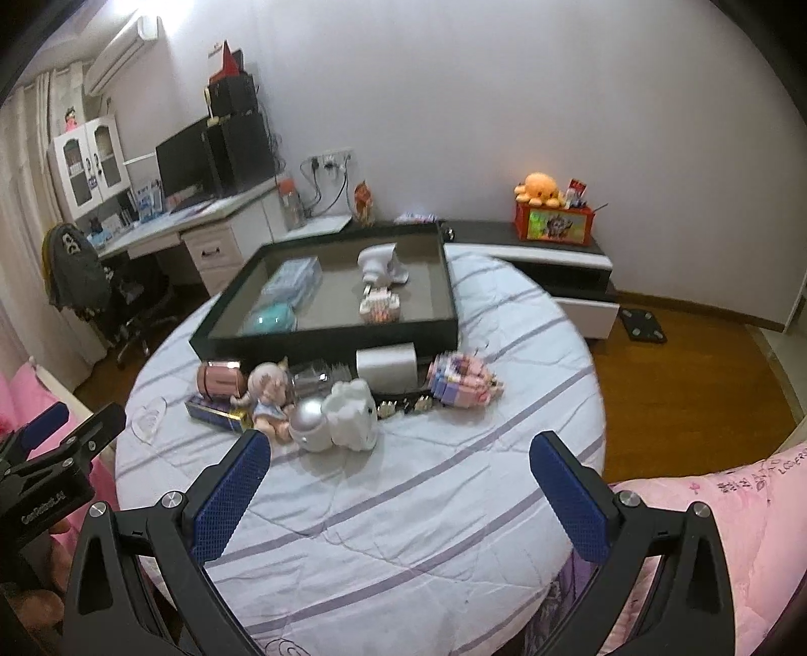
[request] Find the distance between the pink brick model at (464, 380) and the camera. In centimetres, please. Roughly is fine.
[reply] It's about 23 centimetres away.
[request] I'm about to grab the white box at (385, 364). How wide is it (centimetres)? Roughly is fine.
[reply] Maybe 5 centimetres.
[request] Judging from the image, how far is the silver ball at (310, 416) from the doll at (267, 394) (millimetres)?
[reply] I'd say 48 millimetres.
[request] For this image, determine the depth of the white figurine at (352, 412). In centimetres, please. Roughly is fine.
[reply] Its depth is about 20 centimetres.
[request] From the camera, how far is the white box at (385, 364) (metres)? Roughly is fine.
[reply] Roughly 0.25 metres.
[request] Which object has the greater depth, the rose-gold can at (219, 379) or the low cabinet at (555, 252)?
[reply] The low cabinet is further.
